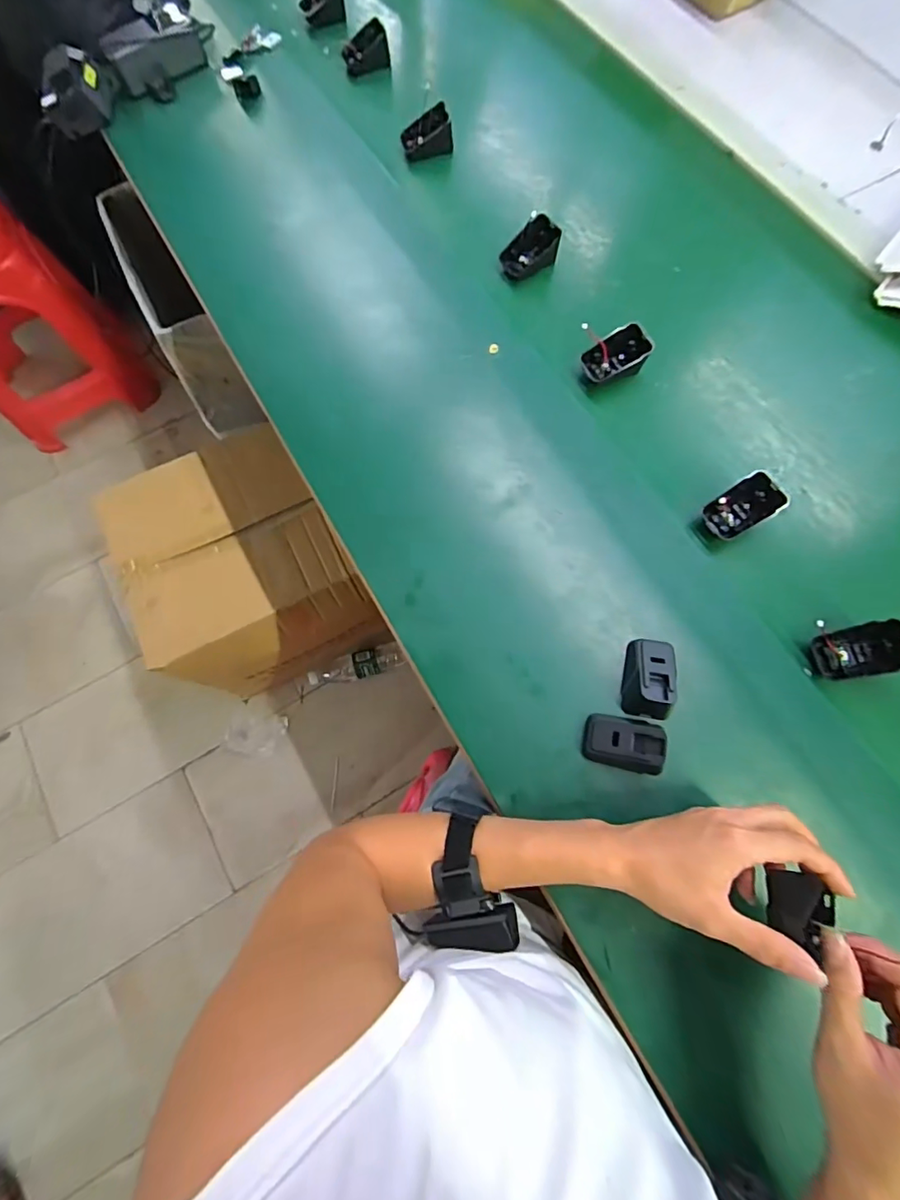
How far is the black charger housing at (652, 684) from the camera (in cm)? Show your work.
Edges: (648, 639), (649, 718)
Actual span ≈ 7.0 cm
Span in the image = √((649 − 648)² + (718 − 639)²) = 79 px
Focal length ≈ 500 px
Distance from the camera = focal length × actual span ÷ span in the image = 500 × 7.0 ÷ 79 = 44.3 cm
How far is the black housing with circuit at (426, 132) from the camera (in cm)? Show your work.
Edges: (438, 102), (451, 155)
Actual span ≈ 7.2 cm
Span in the image = √((451 − 438)² + (155 − 102)²) = 55 px
Distance from the camera = focal length × actual span ÷ span in the image = 500 × 7.2 ÷ 55 = 65.5 cm
